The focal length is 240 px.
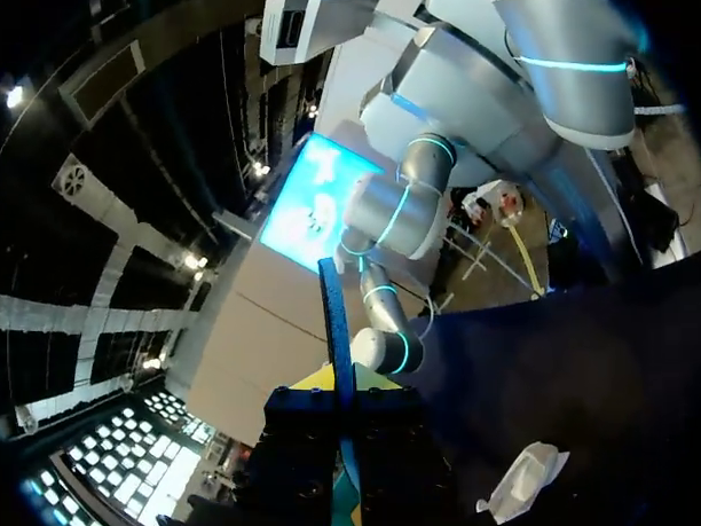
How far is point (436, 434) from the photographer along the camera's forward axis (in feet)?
1.838

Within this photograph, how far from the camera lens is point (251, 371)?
2033 millimetres

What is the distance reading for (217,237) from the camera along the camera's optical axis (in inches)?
233.01

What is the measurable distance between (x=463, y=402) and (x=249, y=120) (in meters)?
5.945

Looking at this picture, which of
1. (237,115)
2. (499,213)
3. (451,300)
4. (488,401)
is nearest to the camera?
(488,401)

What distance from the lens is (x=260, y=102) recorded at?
433.2 cm

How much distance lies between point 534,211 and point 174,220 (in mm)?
6176

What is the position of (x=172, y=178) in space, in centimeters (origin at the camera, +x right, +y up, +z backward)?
(-350.9, 171.3, -362.7)

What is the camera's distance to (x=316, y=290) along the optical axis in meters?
2.202

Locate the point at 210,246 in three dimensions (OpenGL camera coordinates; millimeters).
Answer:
(-3846, 466, -5856)

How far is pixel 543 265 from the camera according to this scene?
128.2cm

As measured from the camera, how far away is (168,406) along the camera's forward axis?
472.5cm

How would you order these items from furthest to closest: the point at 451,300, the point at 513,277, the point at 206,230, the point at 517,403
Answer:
the point at 206,230, the point at 451,300, the point at 513,277, the point at 517,403

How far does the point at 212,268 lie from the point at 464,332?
6.745 m

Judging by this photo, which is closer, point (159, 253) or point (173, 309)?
point (159, 253)

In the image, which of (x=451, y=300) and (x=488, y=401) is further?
(x=451, y=300)

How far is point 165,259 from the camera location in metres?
4.410

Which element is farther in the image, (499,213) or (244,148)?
(244,148)

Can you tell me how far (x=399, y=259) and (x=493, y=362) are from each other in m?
1.983

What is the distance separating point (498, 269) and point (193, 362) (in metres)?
7.575

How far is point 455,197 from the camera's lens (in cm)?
245.8

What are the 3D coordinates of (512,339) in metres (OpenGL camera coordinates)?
(0.441, -0.204, -0.527)

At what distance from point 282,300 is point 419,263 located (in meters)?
1.491
